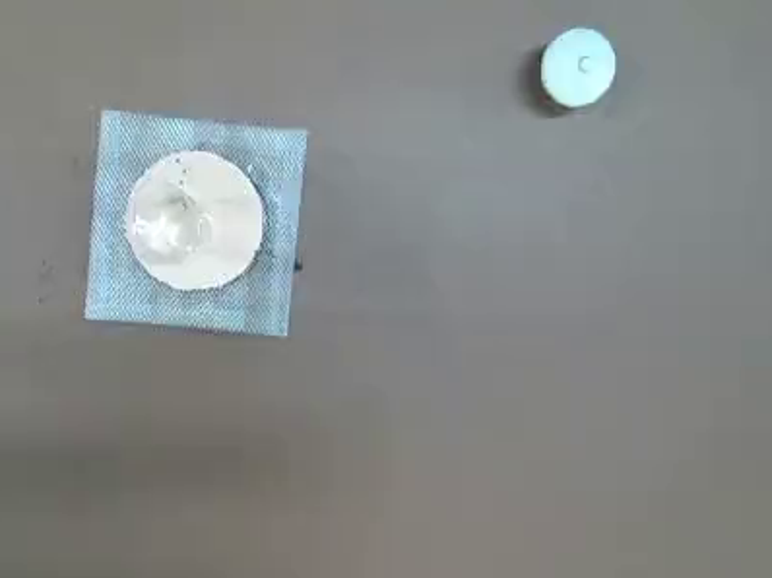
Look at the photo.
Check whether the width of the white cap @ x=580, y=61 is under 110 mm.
Yes
